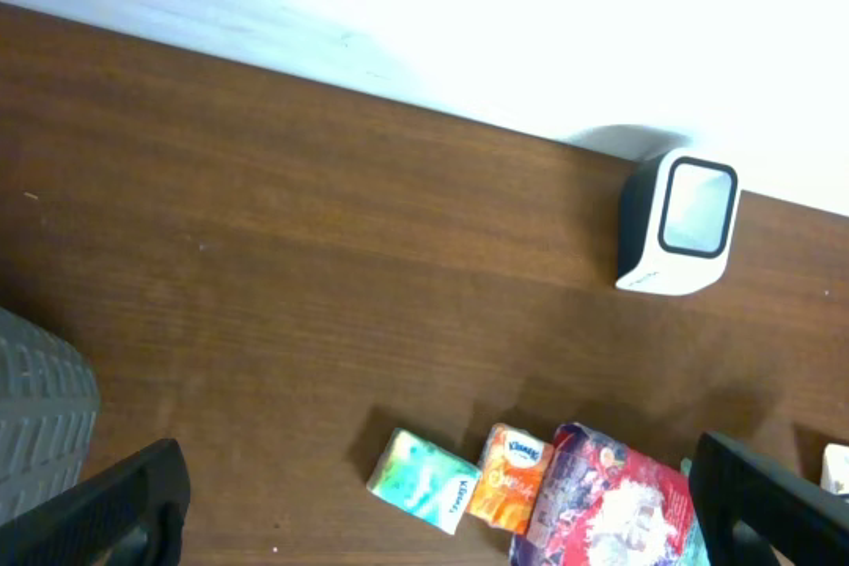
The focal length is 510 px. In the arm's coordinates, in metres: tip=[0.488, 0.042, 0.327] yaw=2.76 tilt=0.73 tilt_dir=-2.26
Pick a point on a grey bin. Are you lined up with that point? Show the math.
Grey bin: at (18, 382)
Spot straight below the gripper: (330, 417)
Error right in the picture ≈ -0.146 m
Error up in the picture ≈ 0.018 m
Picture right, in the arm's axes = (cos(yaw), sin(yaw)) = (cos(2.76), sin(2.76)) = (-0.928, 0.372)
Picture up, in the arm's axes = (-sin(yaw), cos(yaw)) = (-0.372, -0.928)
Move = error right × picture right + error up × picture up = -0.146 × (-0.928, 0.372) + 0.018 × (-0.372, -0.928) = (0.129, -0.071) m
Goal = tip + move = (0.488, 0.042) + (0.129, -0.071) = (0.617, -0.029) m
Distance to move = √(0.129² + (-0.071)²) = 0.147 m
Lined up (within 0.02 m)? 0.147 ≥ 0.02, so no
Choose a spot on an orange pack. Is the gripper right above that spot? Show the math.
Orange pack: at (516, 456)
Spot straight below the gripper: (330, 417)
Error right in the picture ≈ 0.152 m
Error up in the picture ≈ -0.030 m
Picture right, in the arm's axes = (cos(yaw), sin(yaw)) = (cos(2.76), sin(2.76)) = (-0.928, 0.372)
Picture up, in the arm's axes = (-sin(yaw), cos(yaw)) = (-0.372, -0.928)
Move = error right × picture right + error up × picture up = 0.152 × (-0.928, 0.372) + (-0.030) × (-0.372, -0.928) = (-0.130, 0.084) m
Goal = tip + move = (0.488, 0.042) + (-0.130, 0.084) = (0.358, 0.126) m
Distance to move = √((-0.130)² + 0.084²) = 0.155 m
Lined up (within 0.02 m)? 0.155 ≥ 0.02, so no
